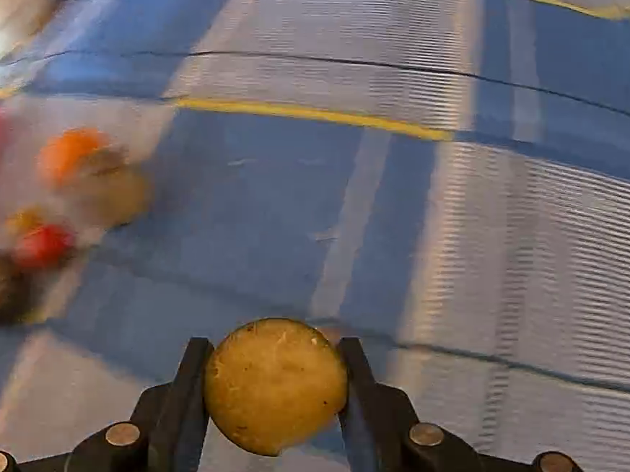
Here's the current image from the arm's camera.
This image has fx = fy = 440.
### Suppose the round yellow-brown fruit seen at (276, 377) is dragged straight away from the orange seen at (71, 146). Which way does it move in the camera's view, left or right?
right

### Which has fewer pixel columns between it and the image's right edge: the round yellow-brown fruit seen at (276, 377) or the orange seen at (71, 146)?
the round yellow-brown fruit

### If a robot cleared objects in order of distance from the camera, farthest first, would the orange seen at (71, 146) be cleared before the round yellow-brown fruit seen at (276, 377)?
yes

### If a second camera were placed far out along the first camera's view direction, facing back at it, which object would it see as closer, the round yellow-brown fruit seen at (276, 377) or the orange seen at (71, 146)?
the orange

